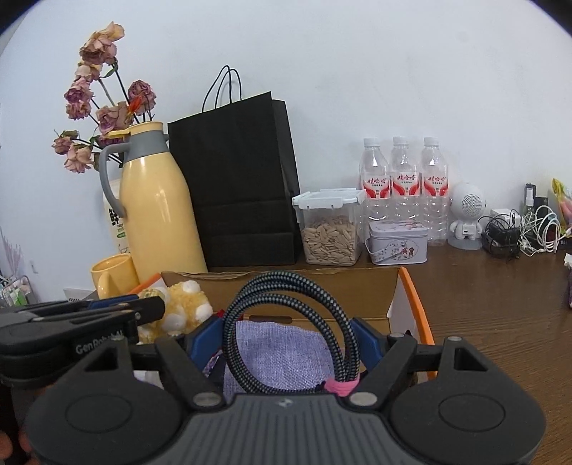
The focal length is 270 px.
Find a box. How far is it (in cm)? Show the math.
Location: (330, 215)
Edge pixels: (300, 228), (363, 226)
Size in the image = sqrt((363 - 300)**2 + (228 - 226)**2) = 63 px
Physical size ~ 11.3 cm
Distance = focal length * physical size / size in the image = 270 * 11.3 / 63 = 48.4 cm
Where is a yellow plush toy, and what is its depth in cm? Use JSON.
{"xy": [187, 307], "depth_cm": 24.4}
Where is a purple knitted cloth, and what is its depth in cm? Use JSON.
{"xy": [286, 357], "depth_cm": 21.1}
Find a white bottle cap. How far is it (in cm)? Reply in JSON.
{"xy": [368, 141], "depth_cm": 47.9}
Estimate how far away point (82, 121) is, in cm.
63.4
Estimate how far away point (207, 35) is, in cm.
46.7
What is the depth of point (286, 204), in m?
0.48
